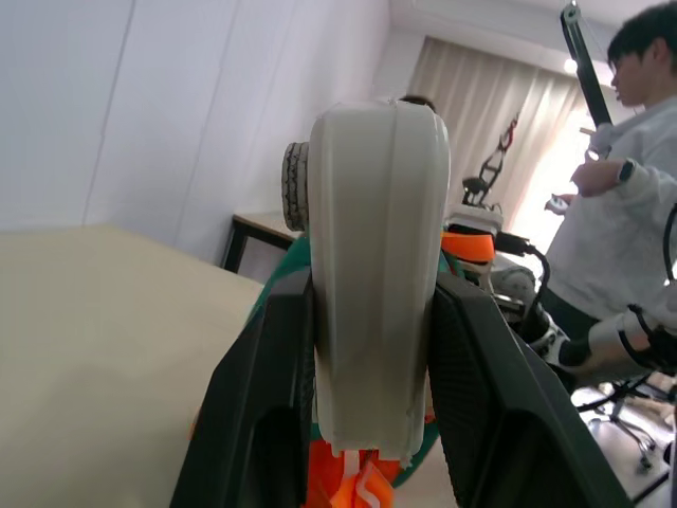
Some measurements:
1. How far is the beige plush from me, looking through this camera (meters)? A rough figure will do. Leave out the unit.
Beige plush not found
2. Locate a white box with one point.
[374, 266]
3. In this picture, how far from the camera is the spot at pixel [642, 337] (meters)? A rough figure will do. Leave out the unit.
0.40
